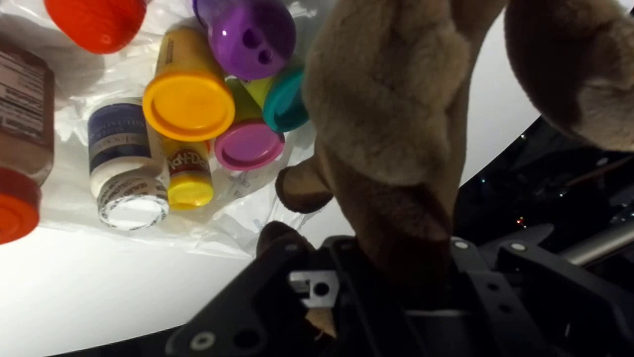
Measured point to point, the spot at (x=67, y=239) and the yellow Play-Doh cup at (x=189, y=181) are 0.19 m apart.
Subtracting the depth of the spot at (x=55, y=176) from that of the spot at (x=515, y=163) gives 2.52 m.
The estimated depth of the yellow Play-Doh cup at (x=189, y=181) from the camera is 0.27 m.
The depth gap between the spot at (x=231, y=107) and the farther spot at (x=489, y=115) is 0.27 m.
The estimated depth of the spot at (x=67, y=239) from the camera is 0.36 m.
